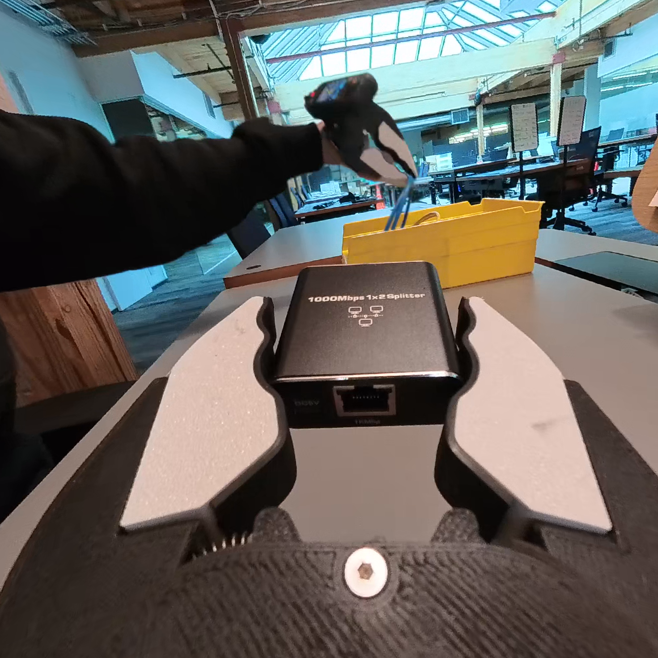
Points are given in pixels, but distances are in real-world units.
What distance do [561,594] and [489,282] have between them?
0.53 meters

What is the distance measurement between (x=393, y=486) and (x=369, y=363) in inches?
5.85

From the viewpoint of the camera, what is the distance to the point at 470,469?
0.07m

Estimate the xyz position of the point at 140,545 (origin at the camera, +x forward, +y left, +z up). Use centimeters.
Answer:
(6.1, 2.9, -3.4)

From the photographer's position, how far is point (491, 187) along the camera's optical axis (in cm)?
333.6

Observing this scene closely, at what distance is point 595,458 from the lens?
0.213ft

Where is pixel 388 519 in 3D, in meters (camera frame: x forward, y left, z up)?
(0.194, -0.034, -0.102)

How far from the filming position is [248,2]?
4297 mm

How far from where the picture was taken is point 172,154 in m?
0.50

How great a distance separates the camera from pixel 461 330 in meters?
0.11

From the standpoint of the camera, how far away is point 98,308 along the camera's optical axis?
0.93 meters

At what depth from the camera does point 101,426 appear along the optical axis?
36.3 cm

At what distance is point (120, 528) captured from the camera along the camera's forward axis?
0.06 metres

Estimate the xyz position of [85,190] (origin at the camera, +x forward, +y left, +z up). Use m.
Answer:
(0.448, 0.277, 0.162)

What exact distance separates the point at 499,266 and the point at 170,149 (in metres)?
0.49

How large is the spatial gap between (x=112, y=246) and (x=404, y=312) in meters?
0.51
